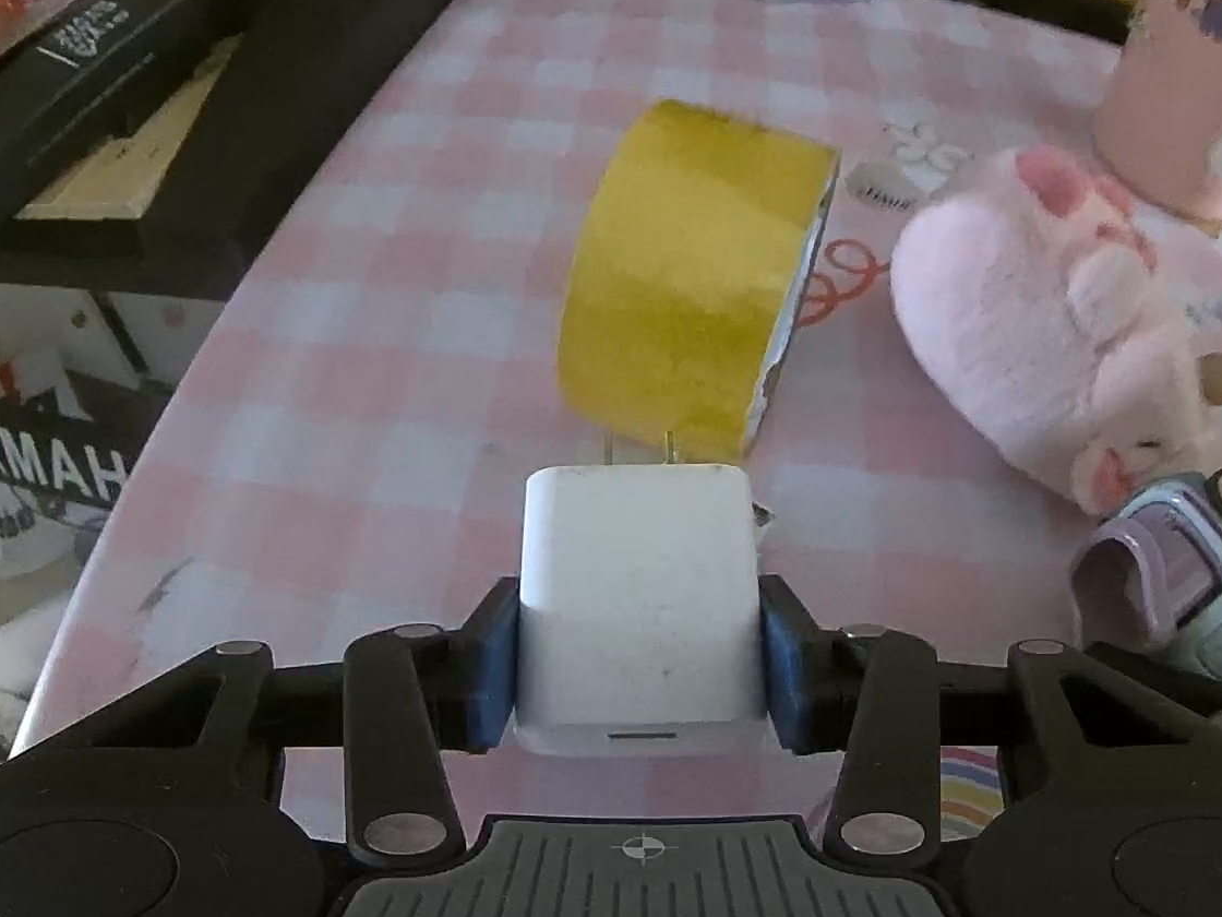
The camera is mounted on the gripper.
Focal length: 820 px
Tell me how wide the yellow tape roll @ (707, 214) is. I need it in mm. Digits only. 45
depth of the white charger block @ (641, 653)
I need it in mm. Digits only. 127
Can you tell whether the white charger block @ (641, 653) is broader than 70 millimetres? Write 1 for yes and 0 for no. 0
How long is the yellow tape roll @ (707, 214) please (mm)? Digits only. 73
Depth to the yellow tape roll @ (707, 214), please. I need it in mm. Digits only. 158
